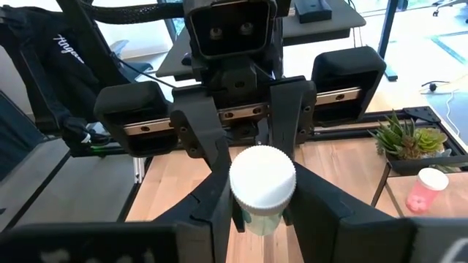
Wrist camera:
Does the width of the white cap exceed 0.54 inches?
Yes
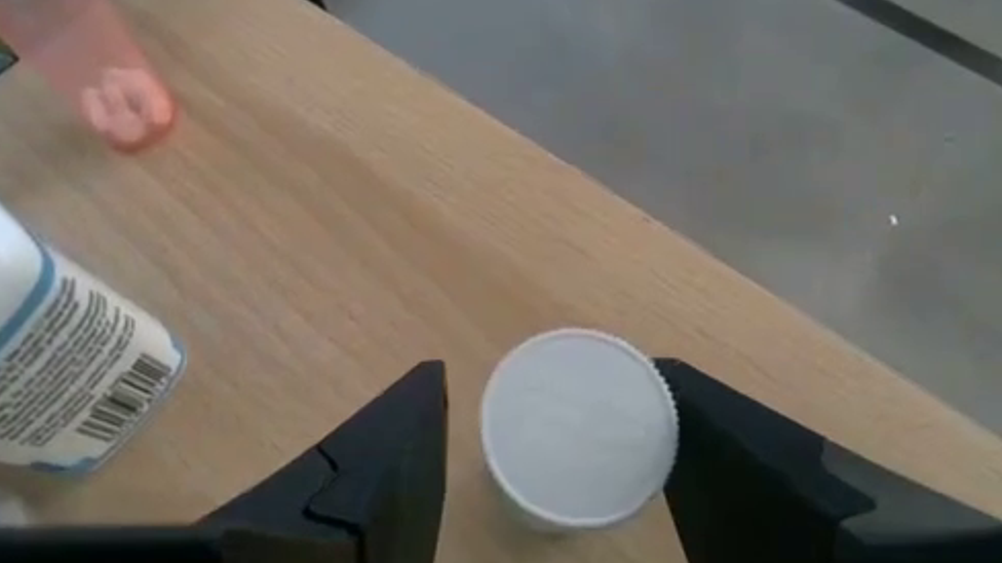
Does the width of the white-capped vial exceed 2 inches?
No
